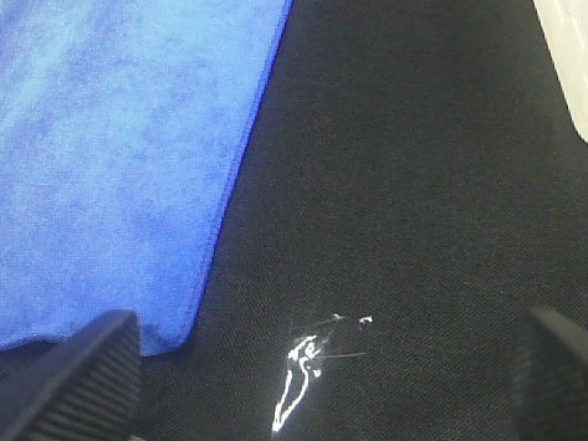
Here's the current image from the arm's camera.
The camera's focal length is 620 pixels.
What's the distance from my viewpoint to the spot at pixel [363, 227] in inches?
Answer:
approximately 15.0 inches
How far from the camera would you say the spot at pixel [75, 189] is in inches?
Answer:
approximately 15.9 inches
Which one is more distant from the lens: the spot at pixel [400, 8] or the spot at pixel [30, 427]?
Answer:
the spot at pixel [400, 8]
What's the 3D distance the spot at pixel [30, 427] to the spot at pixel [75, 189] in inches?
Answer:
approximately 13.5 inches
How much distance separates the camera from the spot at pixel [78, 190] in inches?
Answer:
approximately 15.9 inches
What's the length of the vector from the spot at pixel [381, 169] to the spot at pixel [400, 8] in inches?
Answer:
approximately 6.3 inches
